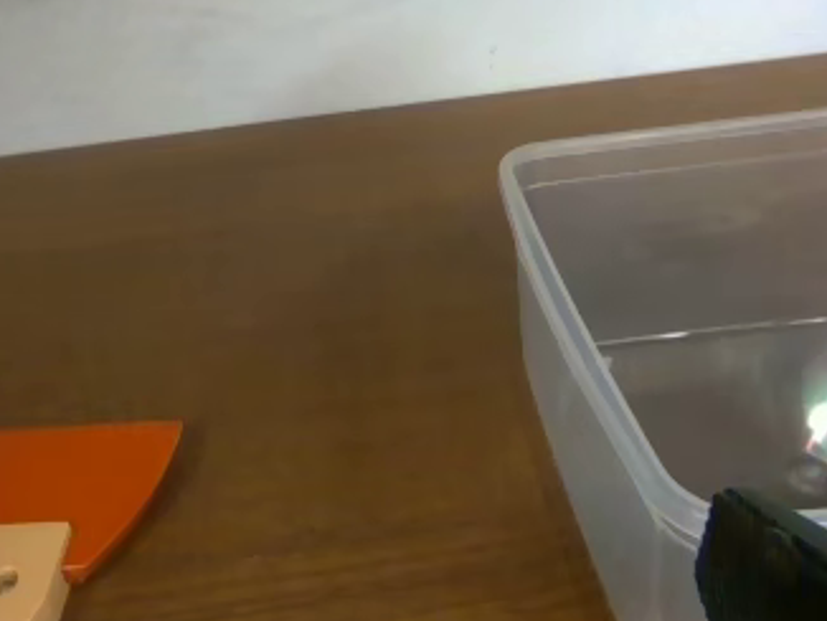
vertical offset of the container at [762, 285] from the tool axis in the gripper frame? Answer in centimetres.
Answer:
Down: 9.8 centimetres
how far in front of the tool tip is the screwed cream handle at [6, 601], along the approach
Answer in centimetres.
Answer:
11.9 centimetres
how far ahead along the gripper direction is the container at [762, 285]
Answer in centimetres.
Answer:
24.0 centimetres
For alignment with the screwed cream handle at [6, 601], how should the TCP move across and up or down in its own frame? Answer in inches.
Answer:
Left: 4.0 inches, down: 6.0 inches
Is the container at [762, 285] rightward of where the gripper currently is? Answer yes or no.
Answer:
Yes
